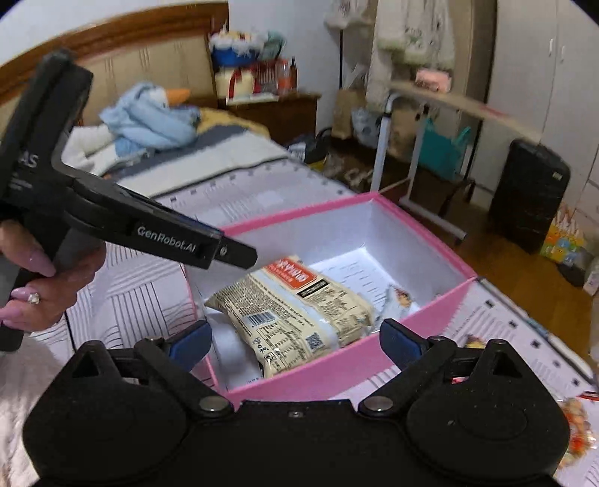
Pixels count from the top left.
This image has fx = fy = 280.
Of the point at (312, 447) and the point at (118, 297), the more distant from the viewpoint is the point at (118, 297).
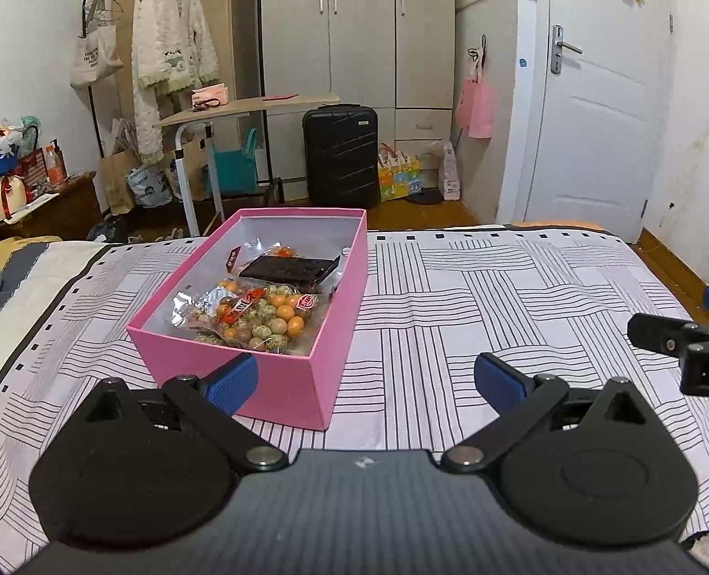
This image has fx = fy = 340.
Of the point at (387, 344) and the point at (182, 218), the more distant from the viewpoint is the point at (182, 218).
